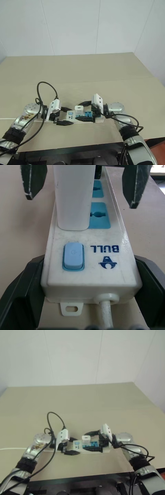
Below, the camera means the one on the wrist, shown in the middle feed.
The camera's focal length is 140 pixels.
Tell me the distance from the viewpoint to the surface at (99, 279).
The depth is 7.8 cm.
How much distance separates the camera from the surface at (105, 265)?
Maybe 8.5 cm.
Which object, the blue switch near (73, 255) or the surface at (149, 200), has more distance to the camera?
The surface at (149, 200) is more distant.
Is the surface at (106, 244) less than 6 cm away from where the picture was taken?
Nope.
What's the range from the camera to the surface at (67, 276)?
Its depth is about 7.8 cm.
